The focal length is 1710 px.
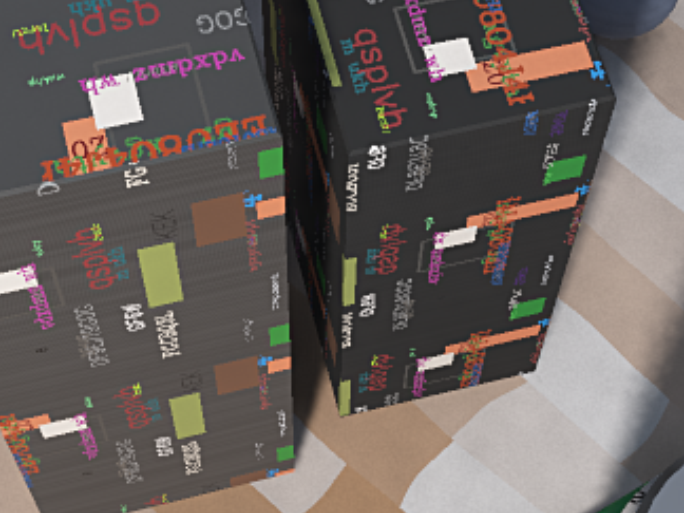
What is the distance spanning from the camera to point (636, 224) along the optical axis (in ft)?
1.745

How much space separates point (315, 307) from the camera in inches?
19.76

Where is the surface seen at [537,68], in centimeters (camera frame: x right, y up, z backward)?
(4.2, 4.1, -37.1)

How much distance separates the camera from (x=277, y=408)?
44.6 centimetres

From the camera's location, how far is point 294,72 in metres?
0.426

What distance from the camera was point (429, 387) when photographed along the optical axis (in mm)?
498

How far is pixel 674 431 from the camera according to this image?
1.647 ft

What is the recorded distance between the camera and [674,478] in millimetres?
345

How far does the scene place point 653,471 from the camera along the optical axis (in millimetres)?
497

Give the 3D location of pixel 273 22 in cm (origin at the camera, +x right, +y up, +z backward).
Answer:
(-1.8, 6.1, -44.7)

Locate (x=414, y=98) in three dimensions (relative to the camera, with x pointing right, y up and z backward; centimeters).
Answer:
(1.6, 3.4, -36.8)

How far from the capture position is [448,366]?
48.7 centimetres
